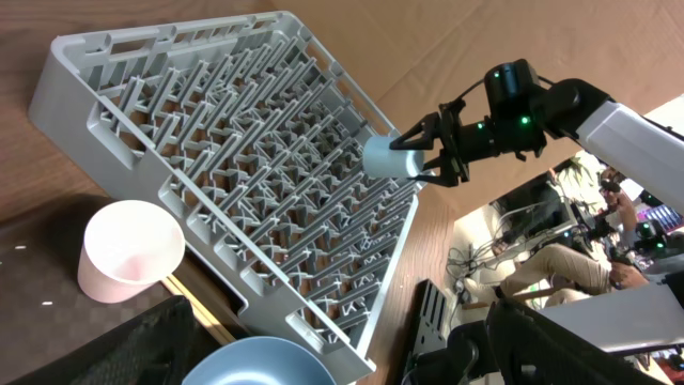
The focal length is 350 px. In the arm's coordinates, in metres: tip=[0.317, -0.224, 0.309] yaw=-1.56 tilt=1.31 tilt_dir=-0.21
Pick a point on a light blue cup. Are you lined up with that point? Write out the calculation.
Light blue cup: pixel (260, 359)
Spot straight below the gripper: below the picture
Error right in the picture ~ 0.121 m
Error up in the picture ~ 0.084 m
Picture right, in the arm's axes = (cos(yaw), sin(yaw)) = (cos(-1.56), sin(-1.56)) = (0.011, -1.000)
Picture up, in the arm's axes = (-sin(yaw), cos(yaw)) = (1.000, 0.011)
Move = error right * picture right + error up * picture up = 0.121 * (0.011, -1.000) + 0.084 * (1.000, 0.011) = (0.085, -0.120) m
New position = tip + move = (0.317, -0.224) + (0.085, -0.120) = (0.402, -0.344) m
Length of the move = sqrt(0.085**2 + (-0.120)**2) = 0.147 m
Lined up (within 0.02 m)? 0.147 >= 0.02, so no
